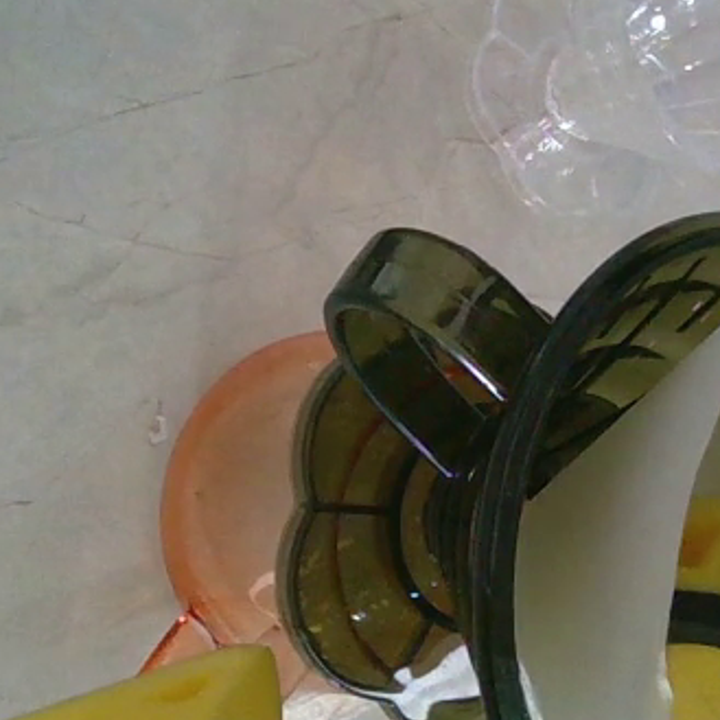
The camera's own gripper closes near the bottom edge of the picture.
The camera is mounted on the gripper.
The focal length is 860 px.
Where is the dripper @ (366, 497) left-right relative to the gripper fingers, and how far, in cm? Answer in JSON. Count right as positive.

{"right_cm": -1.9}

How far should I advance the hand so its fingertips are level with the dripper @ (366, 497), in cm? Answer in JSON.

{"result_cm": 7.5}

